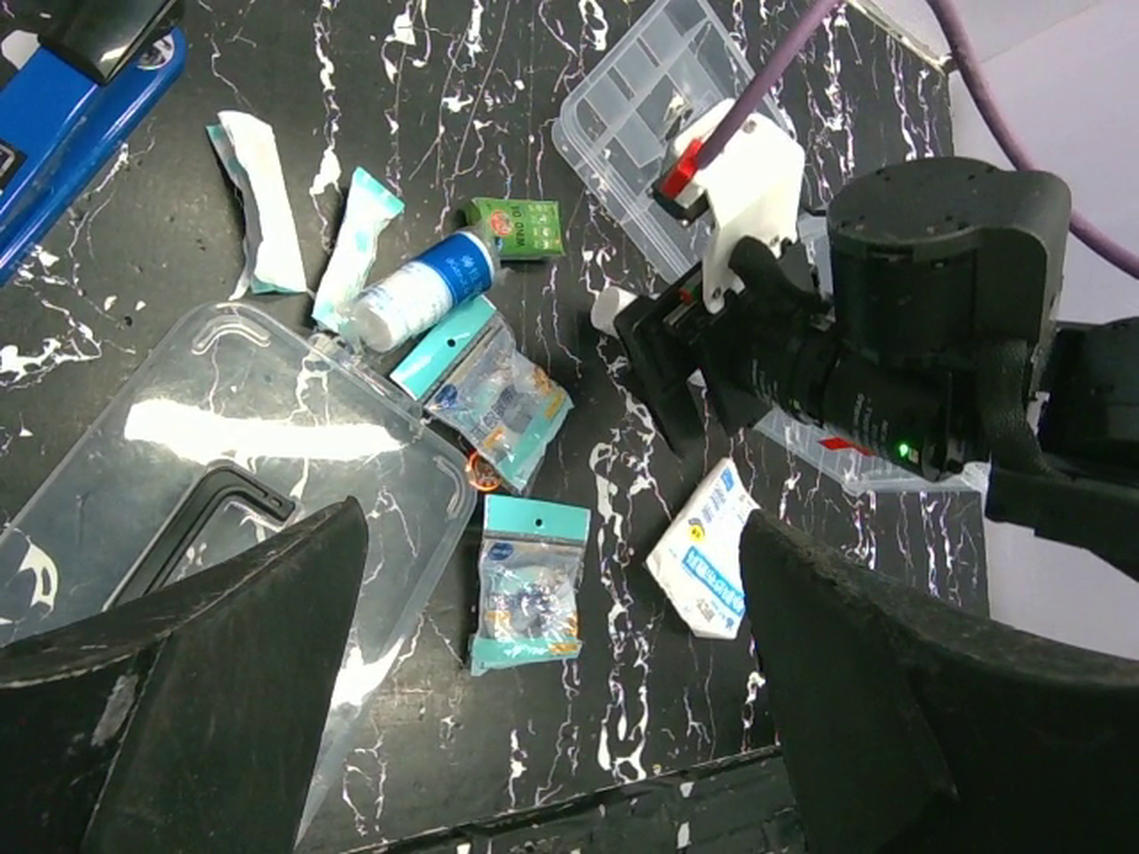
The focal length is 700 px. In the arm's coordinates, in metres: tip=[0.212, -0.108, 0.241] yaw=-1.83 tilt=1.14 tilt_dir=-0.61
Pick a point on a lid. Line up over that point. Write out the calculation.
Lid: at (214, 481)
Spot straight below the gripper: (268, 529)
Gap right in the image: about -0.030 m
Gap up in the image: about 0.019 m
Image right, in the arm's axes = (cos(yaw), sin(yaw)) = (cos(-1.83), sin(-1.83)) = (-0.256, -0.967)
Image up, in the arm's axes = (-sin(yaw), cos(yaw)) = (0.967, -0.256)
Move = gap right * image right + gap up * image up = -0.030 * (-0.256, -0.967) + 0.019 * (0.967, -0.256) = (0.026, 0.024) m
New position = tip + move = (0.212, -0.108) + (0.026, 0.024) = (0.238, -0.084) m
Distance to move = sqrt(0.026^2 + 0.024^2) = 0.035 m
Lined up already (within 0.02 m)? 0.035 >= 0.02, so no
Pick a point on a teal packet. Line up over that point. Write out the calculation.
Teal packet: at (525, 588)
Spot straight below the gripper: (268, 529)
Gap right in the image: about 0.136 m
Gap up in the image: about -0.031 m
Image right, in the arm's axes = (cos(yaw), sin(yaw)) = (cos(-1.83), sin(-1.83)) = (-0.256, -0.967)
Image up, in the arm's axes = (-sin(yaw), cos(yaw)) = (0.967, -0.256)
Move = gap right * image right + gap up * image up = 0.136 * (-0.256, -0.967) + (-0.031) * (0.967, -0.256) = (-0.065, -0.124) m
New position = tip + move = (0.212, -0.108) + (-0.065, -0.124) = (0.147, -0.232) m
Distance to move = sqrt((-0.065)^2 + (-0.124)^2) = 0.140 m
Lined up already (within 0.02 m)? 0.140 >= 0.02, so no
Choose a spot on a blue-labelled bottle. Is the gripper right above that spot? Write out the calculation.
Blue-labelled bottle: at (419, 294)
Spot straight below the gripper: (268, 529)
Gap right in the image: about 0.055 m
Gap up in the image: about 0.117 m
Image right, in the arm's axes = (cos(yaw), sin(yaw)) = (cos(-1.83), sin(-1.83)) = (-0.256, -0.967)
Image up, in the arm's axes = (-sin(yaw), cos(yaw)) = (0.967, -0.256)
Move = gap right * image right + gap up * image up = 0.055 * (-0.256, -0.967) + 0.117 * (0.967, -0.256) = (0.099, -0.083) m
New position = tip + move = (0.212, -0.108) + (0.099, -0.083) = (0.311, -0.191) m
Distance to move = sqrt(0.099^2 + (-0.083)^2) = 0.129 m
Lined up (within 0.02 m)? 0.129 >= 0.02, so no
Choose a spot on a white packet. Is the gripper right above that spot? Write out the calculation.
White packet: at (712, 552)
Spot straight below the gripper: (268, 529)
Gap right in the image: about 0.287 m
Gap up in the image: about -0.012 m
Image right, in the arm's axes = (cos(yaw), sin(yaw)) = (cos(-1.83), sin(-1.83)) = (-0.256, -0.967)
Image up, in the arm's axes = (-sin(yaw), cos(yaw)) = (0.967, -0.256)
Move = gap right * image right + gap up * image up = 0.287 * (-0.256, -0.967) + (-0.012) * (0.967, -0.256) = (-0.085, -0.274) m
New position = tip + move = (0.212, -0.108) + (-0.085, -0.274) = (0.127, -0.382) m
Distance to move = sqrt((-0.085)^2 + (-0.274)^2) = 0.287 m
Lined up (within 0.02 m)? 0.287 >= 0.02, so no
